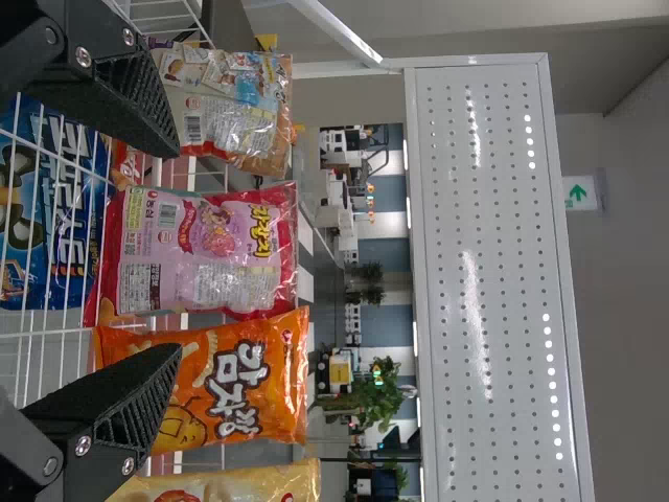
Q1. From this vantage point, how far off is the spot at (456, 156) in inches? Tell me briefly.
A1. About 20.7 inches from the camera.

Q2. From this vantage point, how far off is the spot at (250, 203) in inches? Tell me briefly.
A2. About 19.5 inches from the camera.

Q3. From this vantage point, how far off is the spot at (590, 110) in inches? Tell me briefly.
A3. About 94.7 inches from the camera.

